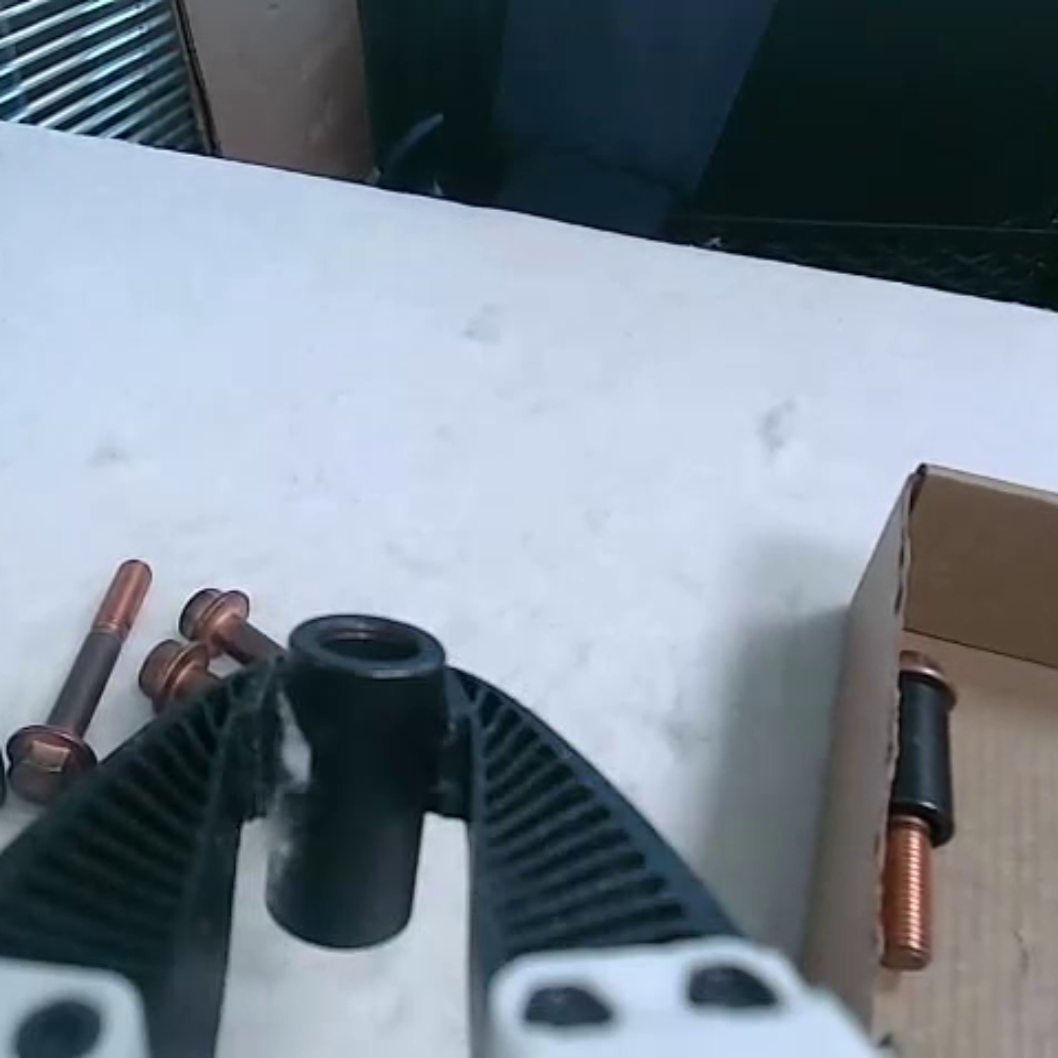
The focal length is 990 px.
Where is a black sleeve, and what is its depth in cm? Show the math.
Location: (355, 781)
Edges: (349, 947), (373, 618)
Apparent size = √((373 − 349)² + (947 − 618)²) = 330 px
Actual size ≈ 4.4 cm
Depth = focal length × actual size ÷ apparent size = 990 × 4.4 ÷ 330 = 13.2 cm
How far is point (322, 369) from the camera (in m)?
0.36
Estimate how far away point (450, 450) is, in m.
0.32
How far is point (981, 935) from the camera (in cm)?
20.3
